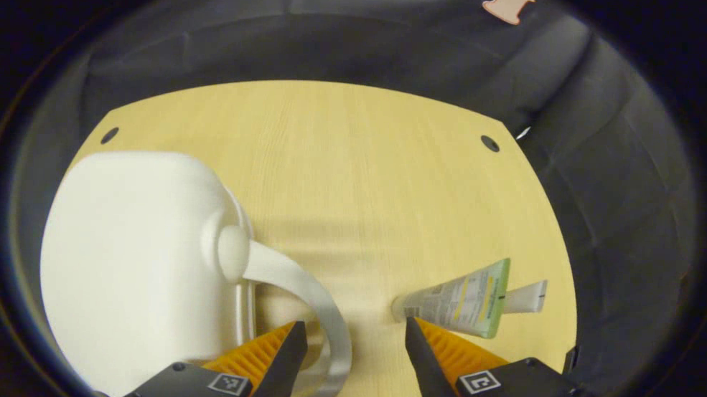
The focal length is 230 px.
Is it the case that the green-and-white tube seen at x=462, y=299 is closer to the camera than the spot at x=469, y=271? yes
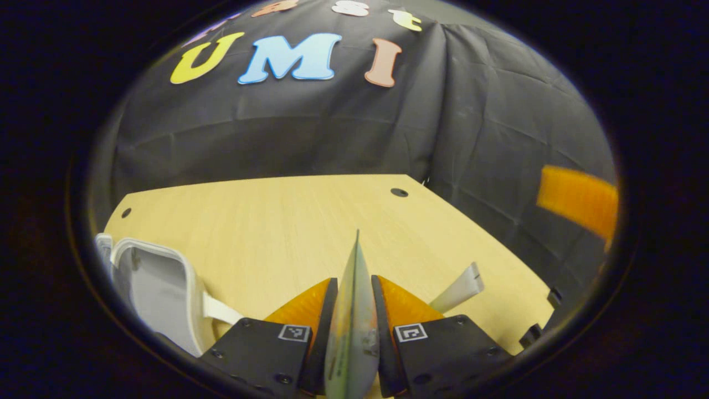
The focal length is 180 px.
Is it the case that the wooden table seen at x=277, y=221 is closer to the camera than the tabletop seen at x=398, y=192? yes
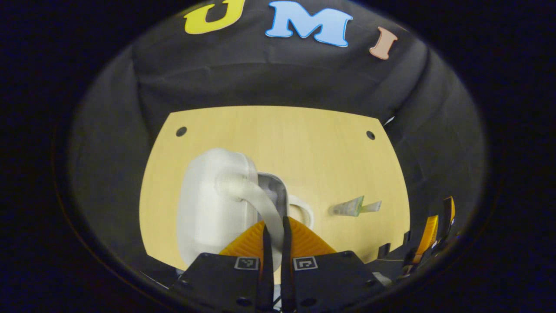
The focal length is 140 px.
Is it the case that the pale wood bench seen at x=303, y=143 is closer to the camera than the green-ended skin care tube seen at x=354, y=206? no
